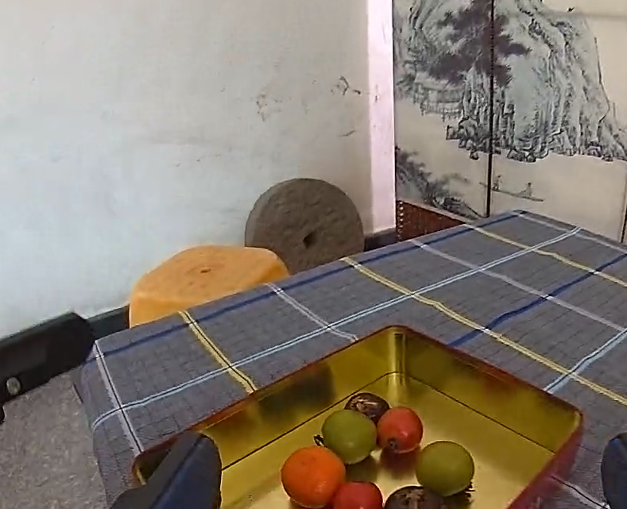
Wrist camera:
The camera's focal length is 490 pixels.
Depth reading at the orange plastic stool at x=208, y=277 (feet)? Just the number.
Answer: 3.4
Check whether the point at x=479, y=171 lies at a greater depth than the point at x=460, y=246. Return a boolean.
Answer: true
What depth would a depth sensor at the camera report for the point at x=35, y=183 (feet)? Just the number.
Answer: 4.7
what's the real distance the orange plastic stool at x=208, y=277 to the point at x=534, y=67
I need it in feet. Just the number.
Answer: 3.4
Depth estimate for the point at x=534, y=67, please. I need it in feet. Just the number.
Answer: 4.0
How far back from the lens is the point at x=387, y=354 (feet)? Just the number.
Answer: 1.3
